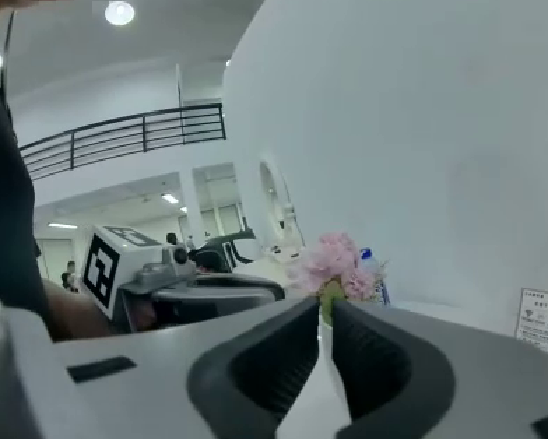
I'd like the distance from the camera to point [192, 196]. Approx. 3.738 m
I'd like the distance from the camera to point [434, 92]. Approx. 0.336 m
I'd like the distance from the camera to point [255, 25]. Approx. 1.341 m
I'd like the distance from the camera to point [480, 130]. Approx. 0.267 m
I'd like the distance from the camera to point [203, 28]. Approx. 3.432 m
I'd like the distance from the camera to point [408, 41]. Approx. 0.340 m
